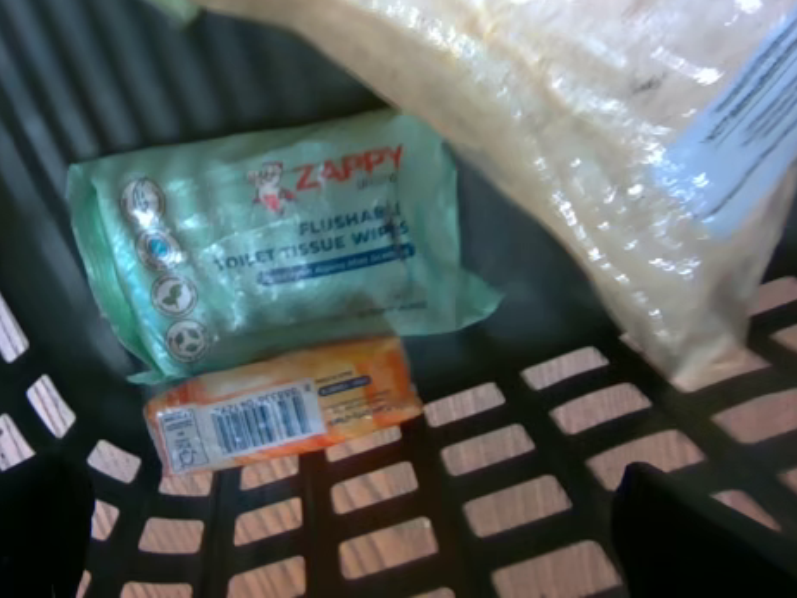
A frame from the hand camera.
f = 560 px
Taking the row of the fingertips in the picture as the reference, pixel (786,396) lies above it.
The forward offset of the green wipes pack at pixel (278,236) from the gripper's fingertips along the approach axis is 8.9 centimeters.
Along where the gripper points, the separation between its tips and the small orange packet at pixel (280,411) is 5.4 centimeters.
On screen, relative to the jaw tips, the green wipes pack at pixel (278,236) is higher.
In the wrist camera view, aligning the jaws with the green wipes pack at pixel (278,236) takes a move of 2.0 centimeters left and 1.1 centimeters up.
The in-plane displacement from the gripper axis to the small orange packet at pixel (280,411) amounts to 1.8 centimeters left and 2.6 centimeters down.
